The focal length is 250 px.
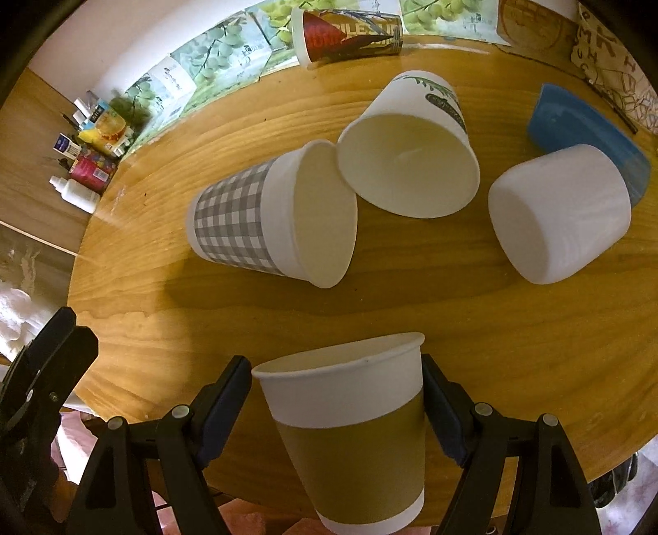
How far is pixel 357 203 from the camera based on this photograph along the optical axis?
0.501 ft

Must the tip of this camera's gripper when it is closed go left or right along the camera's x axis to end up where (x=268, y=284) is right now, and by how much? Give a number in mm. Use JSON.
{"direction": "left", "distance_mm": 42}

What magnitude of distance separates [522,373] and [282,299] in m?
0.148

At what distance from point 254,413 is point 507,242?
178mm

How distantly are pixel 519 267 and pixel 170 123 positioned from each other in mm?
475

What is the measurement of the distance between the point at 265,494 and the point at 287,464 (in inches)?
1.38

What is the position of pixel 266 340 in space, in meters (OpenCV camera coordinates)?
(-0.041, 0.030, 0.149)

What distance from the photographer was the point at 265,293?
0.513ft

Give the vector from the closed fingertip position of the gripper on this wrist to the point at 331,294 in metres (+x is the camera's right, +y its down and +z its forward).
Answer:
(-0.002, -0.035, 0.016)

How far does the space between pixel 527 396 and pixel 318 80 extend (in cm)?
32.6

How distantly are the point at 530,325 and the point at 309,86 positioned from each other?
28.5 cm

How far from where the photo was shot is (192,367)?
16.0 cm

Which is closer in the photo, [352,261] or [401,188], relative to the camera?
[401,188]

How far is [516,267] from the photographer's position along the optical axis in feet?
0.365

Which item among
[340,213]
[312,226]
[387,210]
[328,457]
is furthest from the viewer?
[387,210]

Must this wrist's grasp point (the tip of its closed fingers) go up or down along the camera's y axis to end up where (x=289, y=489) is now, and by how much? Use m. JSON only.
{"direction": "down", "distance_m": 0.090}

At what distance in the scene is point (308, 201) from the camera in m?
0.096

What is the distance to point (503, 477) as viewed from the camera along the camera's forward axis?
0.304ft

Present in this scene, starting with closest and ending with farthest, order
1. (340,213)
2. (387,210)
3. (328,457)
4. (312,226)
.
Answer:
(328,457)
(312,226)
(340,213)
(387,210)

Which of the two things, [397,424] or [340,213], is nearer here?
[397,424]

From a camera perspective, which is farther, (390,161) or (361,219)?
(361,219)

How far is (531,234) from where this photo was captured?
86 mm

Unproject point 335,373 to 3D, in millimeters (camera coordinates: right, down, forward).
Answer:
(1, 23, 68)

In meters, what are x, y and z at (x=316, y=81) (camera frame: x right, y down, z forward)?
(-0.018, -0.223, 0.202)

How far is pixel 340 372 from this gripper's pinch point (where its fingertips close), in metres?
0.063

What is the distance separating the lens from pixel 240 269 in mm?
166

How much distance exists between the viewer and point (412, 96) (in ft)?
0.289
